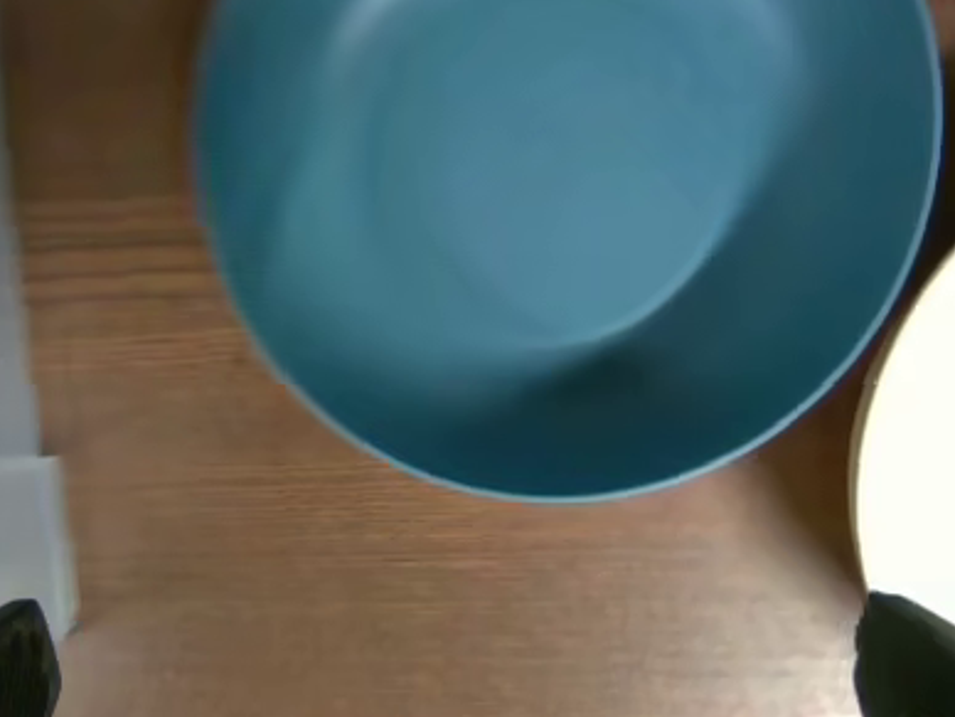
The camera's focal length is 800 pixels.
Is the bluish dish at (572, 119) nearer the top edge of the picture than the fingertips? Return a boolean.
true
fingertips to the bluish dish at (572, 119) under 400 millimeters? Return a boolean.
true
